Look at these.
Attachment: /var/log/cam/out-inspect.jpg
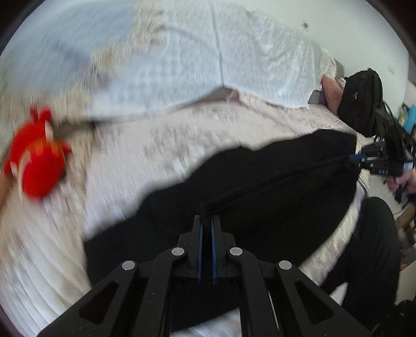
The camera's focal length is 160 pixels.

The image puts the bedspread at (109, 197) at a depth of 23.7 cm.
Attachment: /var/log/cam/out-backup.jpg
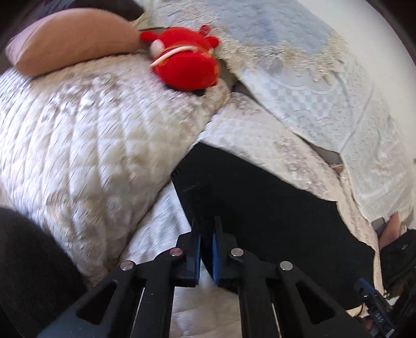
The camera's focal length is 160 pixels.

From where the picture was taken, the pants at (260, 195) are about 19.3 cm away.
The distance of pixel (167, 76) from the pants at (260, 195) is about 27.2 cm.
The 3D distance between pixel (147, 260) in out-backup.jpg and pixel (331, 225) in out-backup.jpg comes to 30.1 cm.
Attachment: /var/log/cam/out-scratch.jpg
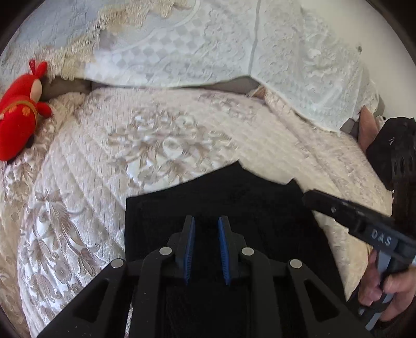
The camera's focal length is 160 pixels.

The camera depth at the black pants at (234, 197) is 18.1 cm.
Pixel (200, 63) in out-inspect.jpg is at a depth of 45.2 cm.
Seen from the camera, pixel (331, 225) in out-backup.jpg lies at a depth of 21.8 cm.
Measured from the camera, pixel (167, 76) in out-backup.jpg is 26.0 cm away.
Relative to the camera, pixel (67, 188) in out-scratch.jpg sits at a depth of 14.6 cm.
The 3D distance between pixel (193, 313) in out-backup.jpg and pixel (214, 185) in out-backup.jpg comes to 13.0 cm.
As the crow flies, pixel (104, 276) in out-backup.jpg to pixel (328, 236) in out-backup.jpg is 30.9 cm.
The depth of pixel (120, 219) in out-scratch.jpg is 14.2 cm.
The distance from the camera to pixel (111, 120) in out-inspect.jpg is 42.5 cm.
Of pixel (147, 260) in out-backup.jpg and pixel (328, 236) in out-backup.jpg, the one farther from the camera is pixel (328, 236) in out-backup.jpg.
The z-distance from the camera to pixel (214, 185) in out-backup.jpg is 17.7 cm.
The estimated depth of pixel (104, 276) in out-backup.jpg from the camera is 9.3 cm.
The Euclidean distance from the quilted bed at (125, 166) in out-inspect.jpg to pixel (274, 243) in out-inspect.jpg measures 29.4 cm.
